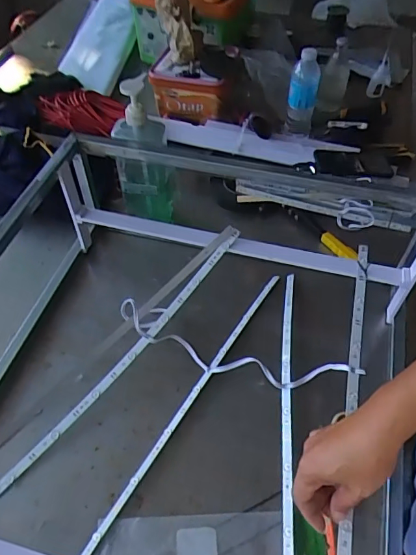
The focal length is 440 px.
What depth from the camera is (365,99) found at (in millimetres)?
1156

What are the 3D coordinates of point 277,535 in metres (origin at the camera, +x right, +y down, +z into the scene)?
(0.087, 0.325, 0.558)

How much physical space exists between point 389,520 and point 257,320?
34.2 cm

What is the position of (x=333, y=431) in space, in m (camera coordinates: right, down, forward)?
(0.128, 0.157, 0.453)

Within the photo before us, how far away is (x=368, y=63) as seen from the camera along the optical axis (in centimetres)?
123.7

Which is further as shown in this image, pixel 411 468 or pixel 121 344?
pixel 121 344

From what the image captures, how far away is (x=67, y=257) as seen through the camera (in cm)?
81.6

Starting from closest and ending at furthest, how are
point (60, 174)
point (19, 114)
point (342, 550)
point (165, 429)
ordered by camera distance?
point (342, 550), point (165, 429), point (60, 174), point (19, 114)

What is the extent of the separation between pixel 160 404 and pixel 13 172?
55.3 cm

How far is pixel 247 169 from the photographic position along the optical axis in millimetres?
683

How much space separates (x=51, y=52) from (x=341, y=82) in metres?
0.816

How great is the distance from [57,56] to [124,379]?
105.0cm

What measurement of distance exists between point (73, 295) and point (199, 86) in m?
0.545

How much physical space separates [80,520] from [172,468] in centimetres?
13.2

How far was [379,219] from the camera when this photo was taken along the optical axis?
0.872 meters

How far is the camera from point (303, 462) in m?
0.451

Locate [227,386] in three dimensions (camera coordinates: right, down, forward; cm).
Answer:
(3.0, 16.6, 67.6)

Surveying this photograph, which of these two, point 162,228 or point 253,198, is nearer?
point 162,228

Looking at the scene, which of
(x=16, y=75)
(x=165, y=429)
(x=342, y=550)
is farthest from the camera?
(x=16, y=75)

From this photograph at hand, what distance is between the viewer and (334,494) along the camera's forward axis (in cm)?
46.7

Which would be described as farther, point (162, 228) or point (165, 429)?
point (162, 228)

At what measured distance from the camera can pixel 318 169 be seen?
0.936 m

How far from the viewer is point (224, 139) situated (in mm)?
1018
